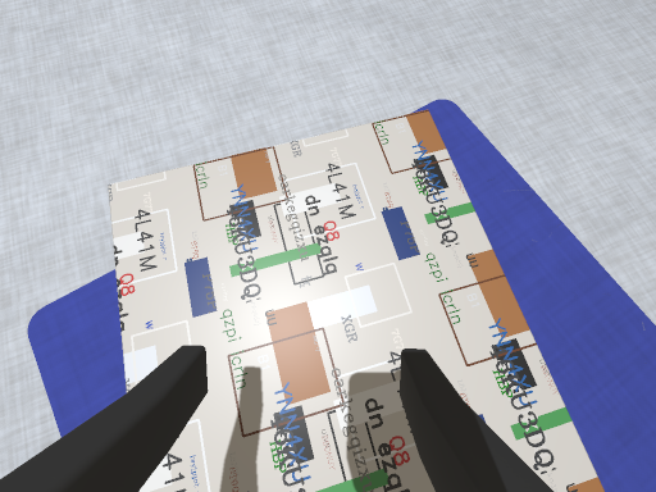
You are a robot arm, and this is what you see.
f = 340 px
How much deeper does the surface at column 465, row 32 sit in the image than the box at pixel column 328, row 313? I need it in millimetres.

About 172 millimeters.

Does the surface at column 506, row 187 appear closer to the camera than the surface at column 285, row 328 in this picture? (yes/no)

No.

Check whether the distance from the camera to the surface at column 42, row 411 exceeds 600 millimeters. (yes/no)

No.

